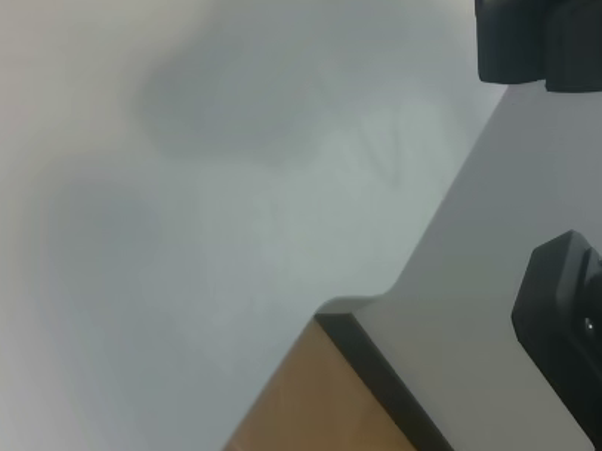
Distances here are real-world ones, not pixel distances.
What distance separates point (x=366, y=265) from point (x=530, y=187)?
80.0 centimetres.

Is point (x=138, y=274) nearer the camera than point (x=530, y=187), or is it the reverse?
Point (x=138, y=274).

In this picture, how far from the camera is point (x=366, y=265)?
36.0 centimetres.

